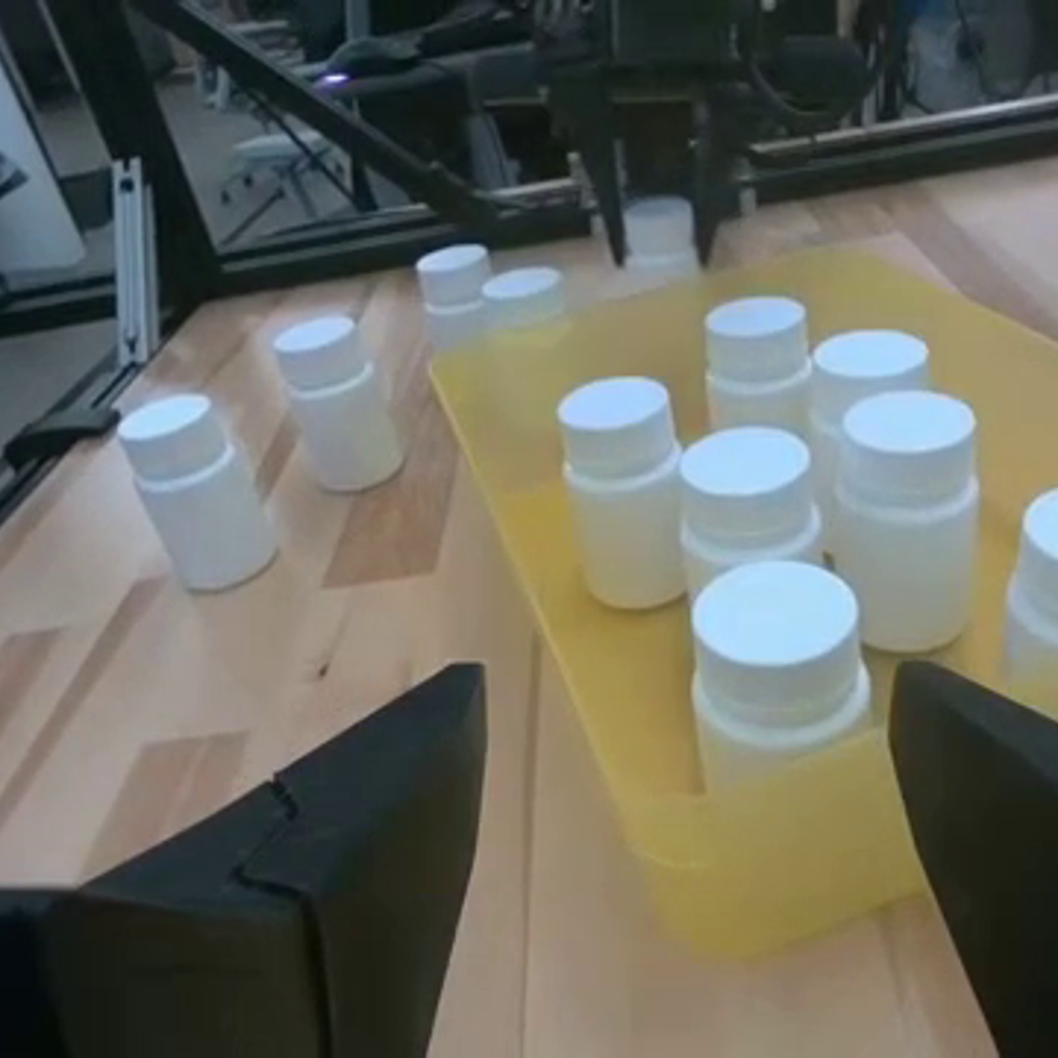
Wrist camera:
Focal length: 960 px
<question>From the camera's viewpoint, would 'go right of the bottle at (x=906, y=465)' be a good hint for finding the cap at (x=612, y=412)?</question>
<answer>no</answer>
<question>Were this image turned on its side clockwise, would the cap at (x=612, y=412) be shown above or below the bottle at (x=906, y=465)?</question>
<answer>above</answer>
